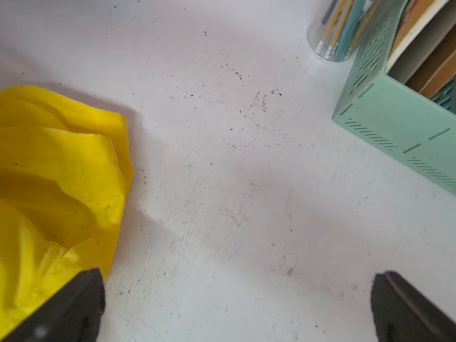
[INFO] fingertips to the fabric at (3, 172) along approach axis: 11.4 cm
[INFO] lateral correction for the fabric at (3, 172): Left
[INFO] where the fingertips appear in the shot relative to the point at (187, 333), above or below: Above
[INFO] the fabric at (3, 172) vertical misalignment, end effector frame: 3.5 cm down
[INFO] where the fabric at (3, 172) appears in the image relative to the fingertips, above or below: Above
